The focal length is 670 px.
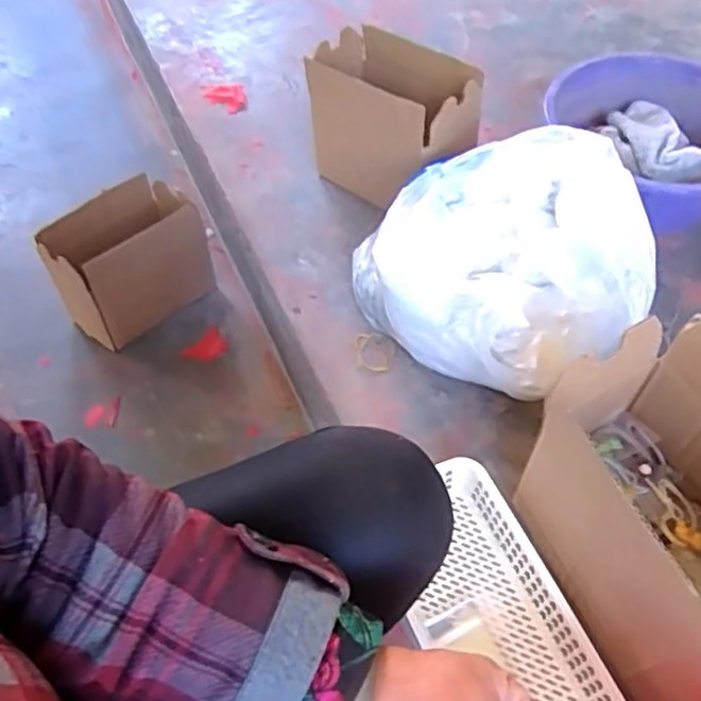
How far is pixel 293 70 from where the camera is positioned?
1159mm

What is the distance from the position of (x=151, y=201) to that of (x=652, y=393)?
73.2cm

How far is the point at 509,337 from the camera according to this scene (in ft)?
2.12

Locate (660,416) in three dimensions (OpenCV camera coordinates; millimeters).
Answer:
(281, 60, 610)

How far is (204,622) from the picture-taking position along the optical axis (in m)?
0.33

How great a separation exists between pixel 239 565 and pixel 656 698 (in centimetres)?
38.3

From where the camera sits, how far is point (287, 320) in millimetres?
840

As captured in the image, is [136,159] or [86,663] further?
[136,159]

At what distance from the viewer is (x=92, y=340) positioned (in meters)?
1.05

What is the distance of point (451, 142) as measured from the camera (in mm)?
820

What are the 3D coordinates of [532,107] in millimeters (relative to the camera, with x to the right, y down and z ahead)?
(276, -368, 1018)

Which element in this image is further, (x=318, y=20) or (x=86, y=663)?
(x=318, y=20)

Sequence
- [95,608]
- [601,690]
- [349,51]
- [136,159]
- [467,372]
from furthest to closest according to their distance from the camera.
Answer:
[136,159]
[349,51]
[467,372]
[601,690]
[95,608]

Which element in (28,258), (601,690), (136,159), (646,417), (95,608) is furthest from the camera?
(136,159)

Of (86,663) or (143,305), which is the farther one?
(143,305)

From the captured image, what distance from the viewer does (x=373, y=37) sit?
2.825ft

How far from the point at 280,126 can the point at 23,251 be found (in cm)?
51.0

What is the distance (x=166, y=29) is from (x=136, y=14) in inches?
4.04

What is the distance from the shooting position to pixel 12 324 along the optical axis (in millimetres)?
1097

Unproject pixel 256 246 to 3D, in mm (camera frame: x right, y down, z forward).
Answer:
(-128, -141, 912)

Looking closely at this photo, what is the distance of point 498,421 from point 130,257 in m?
0.55

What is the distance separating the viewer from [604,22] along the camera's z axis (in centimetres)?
120.3

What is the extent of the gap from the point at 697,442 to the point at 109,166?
119.4cm
